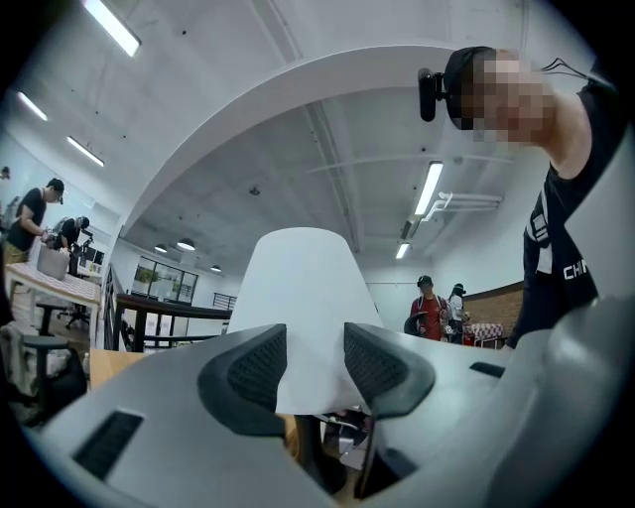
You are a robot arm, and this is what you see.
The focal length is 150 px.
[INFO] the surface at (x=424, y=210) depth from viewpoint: 2.52 metres
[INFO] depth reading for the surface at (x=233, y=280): 7.41 metres
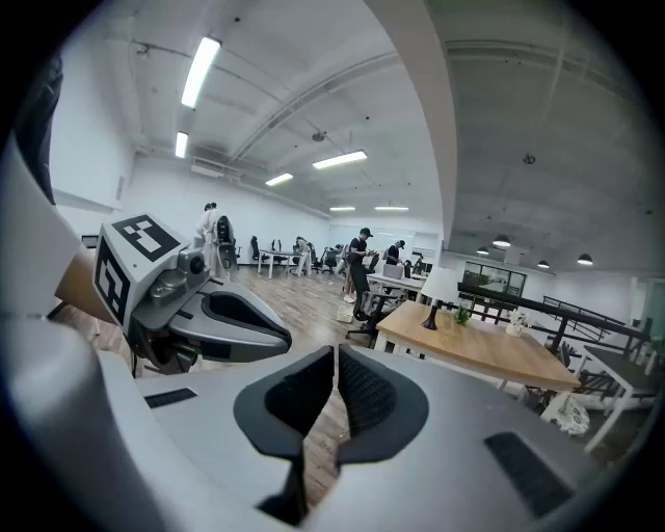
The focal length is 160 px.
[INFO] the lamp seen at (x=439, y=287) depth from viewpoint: 0.80 metres
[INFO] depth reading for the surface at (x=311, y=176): 5.50 metres
